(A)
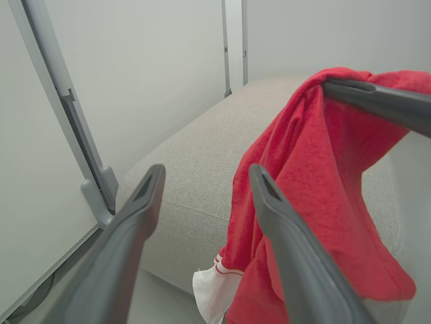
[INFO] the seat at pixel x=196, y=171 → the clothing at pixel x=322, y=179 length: 32.6 cm
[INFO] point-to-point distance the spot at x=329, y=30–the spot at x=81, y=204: 124.8 cm
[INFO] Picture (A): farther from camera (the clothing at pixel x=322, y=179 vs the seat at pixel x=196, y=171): the seat
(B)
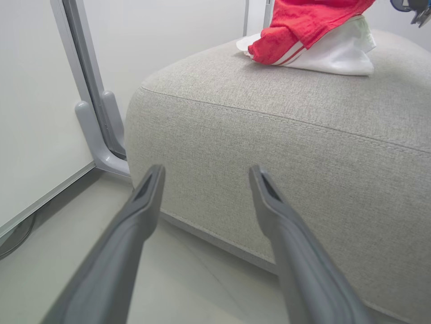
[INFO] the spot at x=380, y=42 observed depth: 45.4 cm
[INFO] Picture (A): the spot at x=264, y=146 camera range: 16.8 cm
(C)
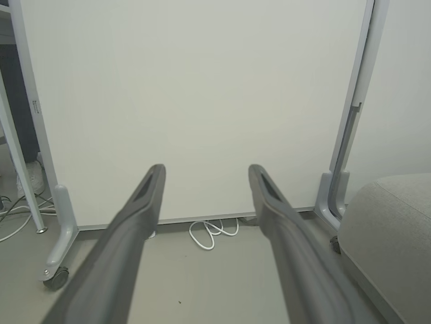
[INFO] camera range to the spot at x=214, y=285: 67.8 cm
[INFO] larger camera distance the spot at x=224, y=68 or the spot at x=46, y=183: the spot at x=46, y=183
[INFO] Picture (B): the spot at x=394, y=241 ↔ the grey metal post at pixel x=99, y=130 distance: 65.0 cm
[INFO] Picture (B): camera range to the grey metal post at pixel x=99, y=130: 59.7 cm
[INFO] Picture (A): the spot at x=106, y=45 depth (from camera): 65.7 cm
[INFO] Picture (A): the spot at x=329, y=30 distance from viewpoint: 98.8 cm
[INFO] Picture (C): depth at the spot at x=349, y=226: 63.8 cm
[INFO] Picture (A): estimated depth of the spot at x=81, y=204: 68.1 cm
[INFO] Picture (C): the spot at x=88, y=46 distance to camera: 56.6 cm
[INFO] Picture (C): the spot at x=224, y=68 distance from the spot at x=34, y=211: 88.6 cm
